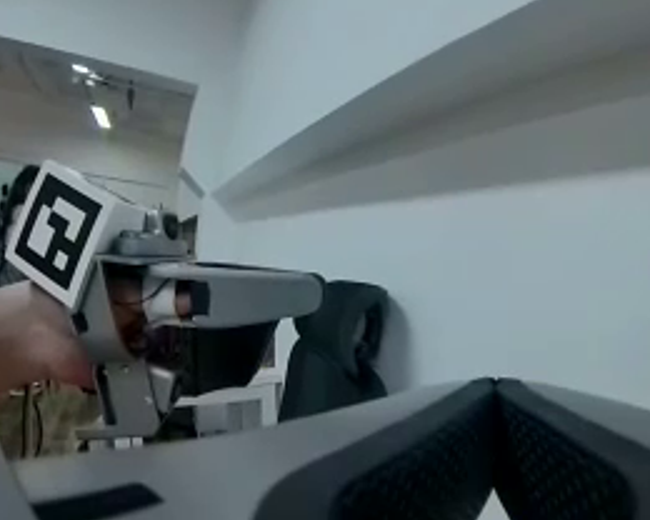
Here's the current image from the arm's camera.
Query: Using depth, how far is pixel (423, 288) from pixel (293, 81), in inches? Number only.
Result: 27.4
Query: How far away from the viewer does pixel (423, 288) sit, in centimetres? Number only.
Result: 71.0
